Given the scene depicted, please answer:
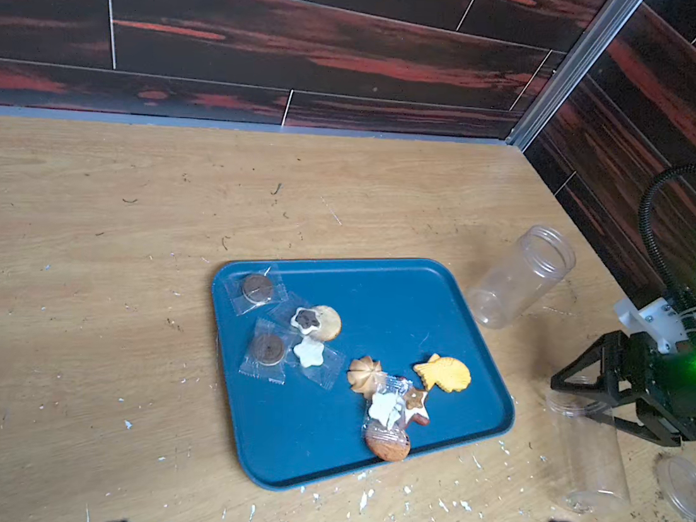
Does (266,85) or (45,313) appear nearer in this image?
(45,313)

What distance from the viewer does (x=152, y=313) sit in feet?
1.28

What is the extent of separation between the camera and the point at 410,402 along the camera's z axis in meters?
0.41

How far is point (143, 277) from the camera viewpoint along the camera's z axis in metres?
0.41

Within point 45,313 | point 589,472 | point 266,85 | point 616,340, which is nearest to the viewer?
point 45,313

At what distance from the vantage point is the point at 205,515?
30.6cm

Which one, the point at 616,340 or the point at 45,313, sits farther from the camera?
the point at 616,340

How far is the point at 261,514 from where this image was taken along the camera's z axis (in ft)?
1.05

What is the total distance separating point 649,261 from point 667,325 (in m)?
0.38

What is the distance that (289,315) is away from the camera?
1.433ft

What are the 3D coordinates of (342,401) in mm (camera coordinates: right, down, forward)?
(-5, 129, 403)

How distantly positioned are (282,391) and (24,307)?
0.23 m

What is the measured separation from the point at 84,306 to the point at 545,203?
732mm

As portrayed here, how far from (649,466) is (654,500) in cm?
3.9

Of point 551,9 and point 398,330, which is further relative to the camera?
point 551,9

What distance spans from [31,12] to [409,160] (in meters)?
0.50

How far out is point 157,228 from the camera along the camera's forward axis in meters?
0.45

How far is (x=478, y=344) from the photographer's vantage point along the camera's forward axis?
511mm

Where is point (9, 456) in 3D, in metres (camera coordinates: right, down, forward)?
(-0.244, 0.132, 0.282)

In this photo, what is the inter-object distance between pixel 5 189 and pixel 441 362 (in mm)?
473

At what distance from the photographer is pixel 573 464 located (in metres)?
0.47

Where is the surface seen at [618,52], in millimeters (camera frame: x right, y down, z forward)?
(436, -312, 742)

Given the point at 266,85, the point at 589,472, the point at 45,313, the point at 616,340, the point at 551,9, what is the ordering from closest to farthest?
the point at 45,313 → the point at 616,340 → the point at 589,472 → the point at 266,85 → the point at 551,9
